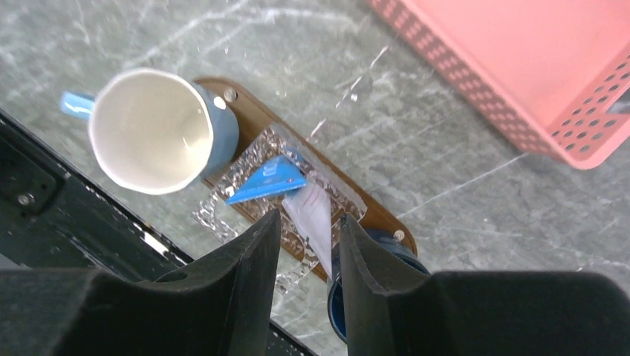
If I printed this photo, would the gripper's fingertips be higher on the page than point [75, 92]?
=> no
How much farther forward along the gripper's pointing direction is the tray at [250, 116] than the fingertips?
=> 17.0 centimeters
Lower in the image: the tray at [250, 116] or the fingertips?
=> the fingertips
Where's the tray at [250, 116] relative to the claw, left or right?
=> left
